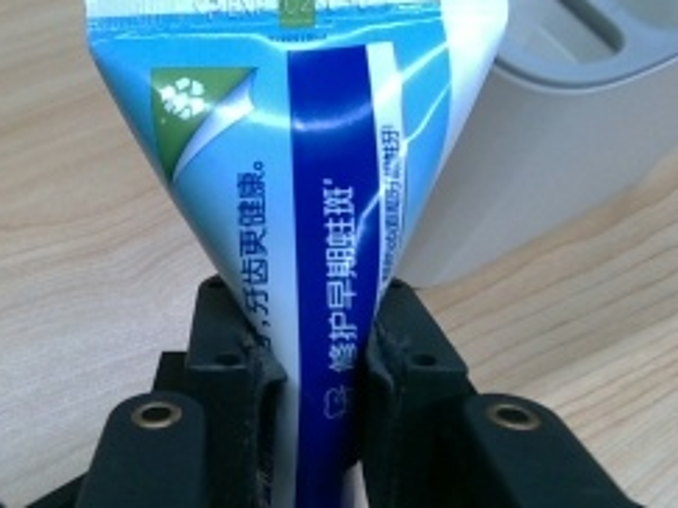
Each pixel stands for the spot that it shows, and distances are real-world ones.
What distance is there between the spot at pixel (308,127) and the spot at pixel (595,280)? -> ~0.210 metres
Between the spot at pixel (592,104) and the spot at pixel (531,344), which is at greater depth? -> The spot at pixel (531,344)
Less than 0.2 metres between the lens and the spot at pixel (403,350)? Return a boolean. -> True
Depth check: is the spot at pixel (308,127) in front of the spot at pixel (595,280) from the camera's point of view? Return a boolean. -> True
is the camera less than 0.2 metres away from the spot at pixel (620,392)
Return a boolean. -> False
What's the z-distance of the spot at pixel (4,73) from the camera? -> ~0.256 metres
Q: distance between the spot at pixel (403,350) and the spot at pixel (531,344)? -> ~0.172 metres
